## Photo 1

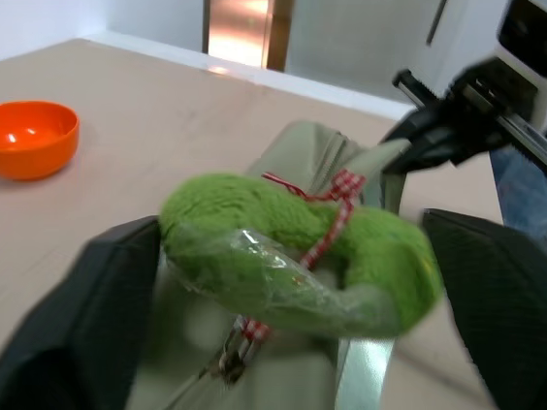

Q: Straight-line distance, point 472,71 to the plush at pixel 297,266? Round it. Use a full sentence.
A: A string stretched from point 472,71 to the plush at pixel 297,266 would measure 8 inches.
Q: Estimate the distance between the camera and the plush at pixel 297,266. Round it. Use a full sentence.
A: From the lens, the plush at pixel 297,266 is about 4 inches away.
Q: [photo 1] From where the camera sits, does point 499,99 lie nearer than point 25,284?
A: yes
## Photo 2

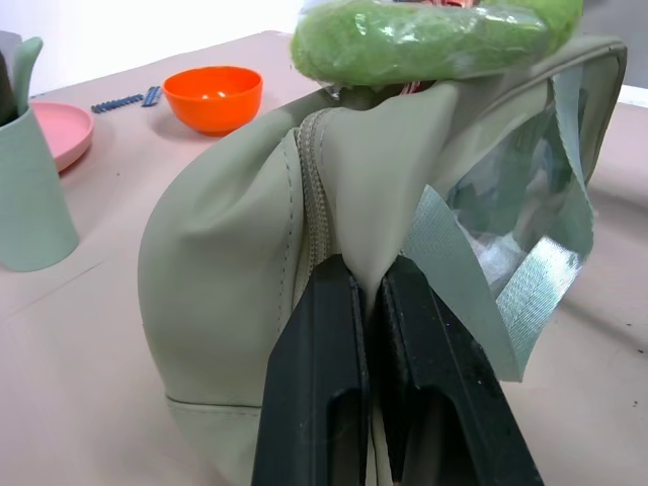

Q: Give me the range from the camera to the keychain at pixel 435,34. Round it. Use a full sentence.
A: The range from the camera to the keychain at pixel 435,34 is 4 inches.
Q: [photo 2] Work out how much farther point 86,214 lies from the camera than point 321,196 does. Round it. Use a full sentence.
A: The front-to-back separation from point 321,196 back to point 86,214 is 9 inches.
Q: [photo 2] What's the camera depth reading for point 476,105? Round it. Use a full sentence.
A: The estimated depth of point 476,105 from the camera is 5 inches.
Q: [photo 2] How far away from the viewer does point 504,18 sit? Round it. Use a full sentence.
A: The distance from the camera to point 504,18 is 4 inches.
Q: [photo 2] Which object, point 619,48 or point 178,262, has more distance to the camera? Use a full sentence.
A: Checking point 619,48 against point 178,262, the farther from the camera turns out to be point 619,48.
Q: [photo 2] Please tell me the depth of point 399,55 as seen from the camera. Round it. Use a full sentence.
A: The distance from the camera to point 399,55 is 4 inches.
